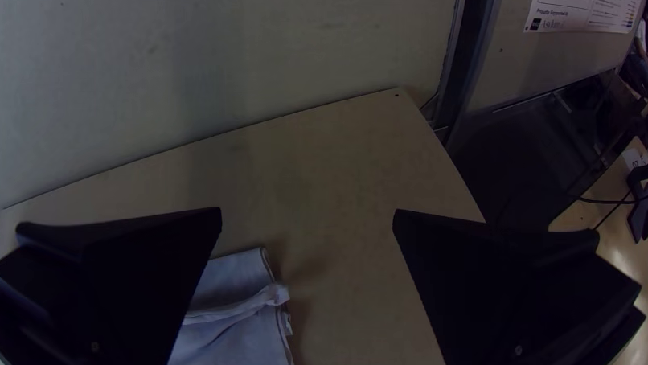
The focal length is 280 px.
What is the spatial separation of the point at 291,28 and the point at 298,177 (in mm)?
214

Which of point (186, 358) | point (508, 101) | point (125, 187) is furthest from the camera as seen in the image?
point (508, 101)

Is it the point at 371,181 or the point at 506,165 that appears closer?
the point at 371,181

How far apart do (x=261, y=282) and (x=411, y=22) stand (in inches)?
17.46

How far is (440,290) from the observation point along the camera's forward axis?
0.253ft

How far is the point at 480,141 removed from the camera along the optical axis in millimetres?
1305

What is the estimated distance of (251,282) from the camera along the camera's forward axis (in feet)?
1.067

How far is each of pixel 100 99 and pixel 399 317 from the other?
53.9 cm

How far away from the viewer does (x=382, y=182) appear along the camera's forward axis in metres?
0.385

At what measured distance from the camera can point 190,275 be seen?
0.081 meters

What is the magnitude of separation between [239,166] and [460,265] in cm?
38.8

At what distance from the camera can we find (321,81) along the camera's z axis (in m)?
0.435

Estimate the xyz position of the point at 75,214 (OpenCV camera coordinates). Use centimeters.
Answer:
(-48.4, 8.5, 38.0)

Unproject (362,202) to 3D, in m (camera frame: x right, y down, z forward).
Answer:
(0.051, 0.027, 0.372)

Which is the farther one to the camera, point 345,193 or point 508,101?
point 508,101

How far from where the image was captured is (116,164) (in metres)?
0.451

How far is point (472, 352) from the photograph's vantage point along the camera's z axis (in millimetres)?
60

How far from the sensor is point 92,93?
1.026 feet

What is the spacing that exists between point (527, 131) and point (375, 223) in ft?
5.187

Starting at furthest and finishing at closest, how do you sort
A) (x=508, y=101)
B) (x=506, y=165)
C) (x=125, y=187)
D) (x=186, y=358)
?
(x=506, y=165)
(x=508, y=101)
(x=125, y=187)
(x=186, y=358)

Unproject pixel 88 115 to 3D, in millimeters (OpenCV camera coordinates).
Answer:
(-408, -101, 340)

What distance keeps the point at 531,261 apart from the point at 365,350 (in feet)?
0.971

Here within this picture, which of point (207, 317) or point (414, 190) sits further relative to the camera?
point (414, 190)
